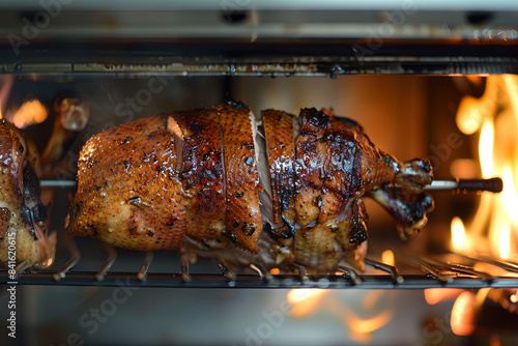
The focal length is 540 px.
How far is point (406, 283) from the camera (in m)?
0.371
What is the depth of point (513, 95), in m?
0.489
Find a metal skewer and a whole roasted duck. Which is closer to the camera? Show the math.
Metal skewer: pixel (432, 188), depth ~ 44.7 cm
Whole roasted duck: pixel (243, 189), depth ~ 39.3 cm
Compare the depths: 39.3 < 44.7
Answer: whole roasted duck
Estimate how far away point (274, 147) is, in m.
0.400
